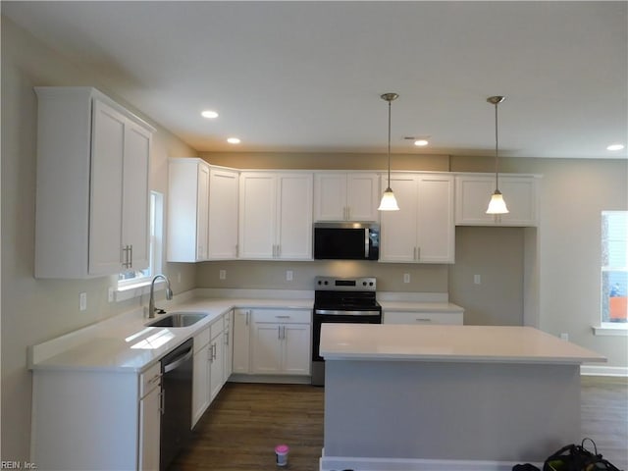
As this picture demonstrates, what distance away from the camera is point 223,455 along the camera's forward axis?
2.65m

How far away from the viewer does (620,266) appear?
4.55 m

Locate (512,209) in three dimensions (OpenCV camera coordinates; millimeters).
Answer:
(2311, -302, 4188)

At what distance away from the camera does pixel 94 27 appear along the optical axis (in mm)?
1867

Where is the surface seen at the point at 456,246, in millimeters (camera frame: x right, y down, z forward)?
(1801, 142, 4543)

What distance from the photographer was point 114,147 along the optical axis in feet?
7.23

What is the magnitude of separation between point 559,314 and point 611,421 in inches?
58.8

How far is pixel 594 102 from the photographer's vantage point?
275 centimetres

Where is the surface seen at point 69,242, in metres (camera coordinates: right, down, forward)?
(-1.34, 0.04, 1.97)

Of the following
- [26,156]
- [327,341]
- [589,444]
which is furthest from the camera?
[589,444]

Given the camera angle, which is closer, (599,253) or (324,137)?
(324,137)

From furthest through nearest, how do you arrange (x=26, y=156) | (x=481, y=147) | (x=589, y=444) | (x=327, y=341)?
(x=481, y=147), (x=589, y=444), (x=327, y=341), (x=26, y=156)

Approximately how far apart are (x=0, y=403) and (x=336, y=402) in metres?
1.86

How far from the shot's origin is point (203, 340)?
3.00m

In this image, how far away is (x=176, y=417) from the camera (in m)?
2.41

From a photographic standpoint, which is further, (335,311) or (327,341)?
(335,311)

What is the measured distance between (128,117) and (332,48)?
1380 millimetres

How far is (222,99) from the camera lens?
2799 millimetres

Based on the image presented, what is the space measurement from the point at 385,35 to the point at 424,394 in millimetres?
2245

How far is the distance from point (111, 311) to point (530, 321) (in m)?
4.47

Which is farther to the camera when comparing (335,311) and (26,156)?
(335,311)

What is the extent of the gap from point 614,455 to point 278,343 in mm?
2979

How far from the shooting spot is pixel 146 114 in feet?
10.4
